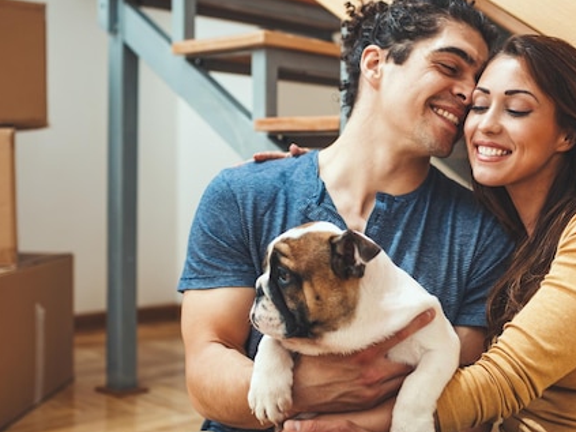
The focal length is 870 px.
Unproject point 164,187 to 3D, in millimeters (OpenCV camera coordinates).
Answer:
(-647, -149, 4592)

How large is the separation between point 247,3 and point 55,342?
4.49ft

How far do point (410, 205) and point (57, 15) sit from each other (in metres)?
2.88

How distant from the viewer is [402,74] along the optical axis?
64.1 inches

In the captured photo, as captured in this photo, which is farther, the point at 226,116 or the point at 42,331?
the point at 42,331

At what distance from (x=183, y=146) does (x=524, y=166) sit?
10.9 feet

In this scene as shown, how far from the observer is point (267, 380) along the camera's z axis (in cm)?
133

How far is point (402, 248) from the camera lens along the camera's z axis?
5.15 feet

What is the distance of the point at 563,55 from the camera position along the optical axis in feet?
4.67

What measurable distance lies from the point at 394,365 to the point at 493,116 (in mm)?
446

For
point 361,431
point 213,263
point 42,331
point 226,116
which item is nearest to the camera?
point 361,431

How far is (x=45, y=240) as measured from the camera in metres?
4.09

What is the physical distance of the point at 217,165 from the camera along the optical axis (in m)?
4.49

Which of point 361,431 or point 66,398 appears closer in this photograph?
point 361,431

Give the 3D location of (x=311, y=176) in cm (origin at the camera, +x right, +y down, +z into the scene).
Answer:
(4, -7, 166)

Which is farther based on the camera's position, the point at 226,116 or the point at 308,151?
the point at 226,116

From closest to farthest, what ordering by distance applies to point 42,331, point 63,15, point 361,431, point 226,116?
point 361,431
point 226,116
point 42,331
point 63,15

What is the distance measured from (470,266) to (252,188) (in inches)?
16.6

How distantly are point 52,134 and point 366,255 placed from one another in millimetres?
3071

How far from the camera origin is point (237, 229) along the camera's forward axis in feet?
5.22

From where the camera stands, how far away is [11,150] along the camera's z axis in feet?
8.97

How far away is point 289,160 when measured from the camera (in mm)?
1740

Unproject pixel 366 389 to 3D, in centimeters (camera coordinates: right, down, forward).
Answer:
(12, 27, 136)
